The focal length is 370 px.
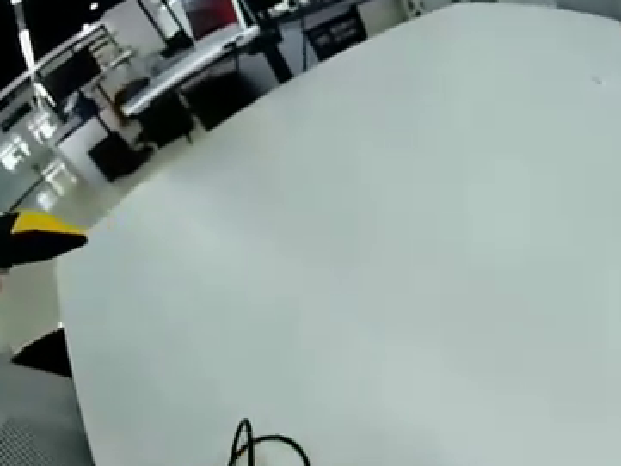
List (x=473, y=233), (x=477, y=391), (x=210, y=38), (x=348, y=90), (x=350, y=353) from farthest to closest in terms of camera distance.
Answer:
(x=210, y=38) > (x=348, y=90) > (x=473, y=233) > (x=350, y=353) > (x=477, y=391)

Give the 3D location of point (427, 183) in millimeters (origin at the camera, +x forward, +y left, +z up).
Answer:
(261, -87, 39)

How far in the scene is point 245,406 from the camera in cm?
16.9

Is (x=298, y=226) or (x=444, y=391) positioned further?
(x=298, y=226)

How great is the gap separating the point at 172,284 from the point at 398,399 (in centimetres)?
19.9

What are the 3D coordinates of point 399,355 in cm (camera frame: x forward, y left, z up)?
(16.5, -4.4, -5.7)

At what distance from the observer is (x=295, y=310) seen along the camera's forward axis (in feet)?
0.686

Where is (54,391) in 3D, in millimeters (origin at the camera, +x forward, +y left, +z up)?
(216, 202, -121)

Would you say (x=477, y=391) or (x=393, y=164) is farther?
(x=393, y=164)

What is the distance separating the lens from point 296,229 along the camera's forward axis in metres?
0.270

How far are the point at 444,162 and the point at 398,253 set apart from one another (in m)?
0.104

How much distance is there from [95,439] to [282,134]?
1.213 feet

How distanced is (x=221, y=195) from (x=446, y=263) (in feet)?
0.797

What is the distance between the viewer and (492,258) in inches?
7.42

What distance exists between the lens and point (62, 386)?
22.9 centimetres

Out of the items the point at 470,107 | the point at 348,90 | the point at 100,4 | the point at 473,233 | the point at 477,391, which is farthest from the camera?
the point at 100,4

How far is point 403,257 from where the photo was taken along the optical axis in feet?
0.700

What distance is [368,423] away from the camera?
5.62 inches

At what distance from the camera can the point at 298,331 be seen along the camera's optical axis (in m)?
0.197

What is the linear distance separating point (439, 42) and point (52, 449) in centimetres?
74.5

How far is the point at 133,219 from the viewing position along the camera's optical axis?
417 millimetres

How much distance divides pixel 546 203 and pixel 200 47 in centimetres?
78.2

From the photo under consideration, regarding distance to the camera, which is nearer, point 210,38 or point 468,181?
point 468,181
